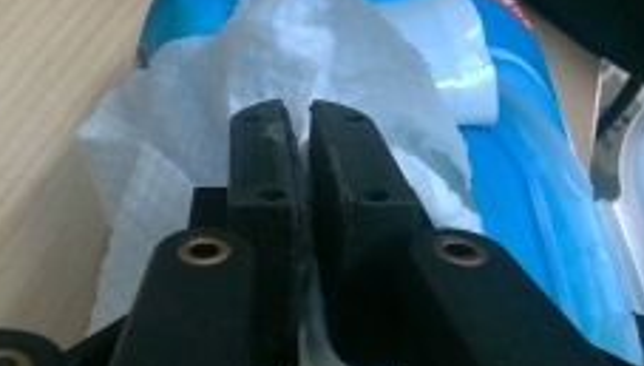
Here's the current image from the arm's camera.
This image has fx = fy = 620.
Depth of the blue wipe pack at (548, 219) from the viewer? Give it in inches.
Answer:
6.2 inches
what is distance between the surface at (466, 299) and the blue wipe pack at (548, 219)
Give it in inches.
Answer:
3.9 inches
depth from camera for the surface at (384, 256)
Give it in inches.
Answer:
3.1 inches
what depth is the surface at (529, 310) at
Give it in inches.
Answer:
2.6 inches
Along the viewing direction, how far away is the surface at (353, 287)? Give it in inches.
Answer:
3.1 inches
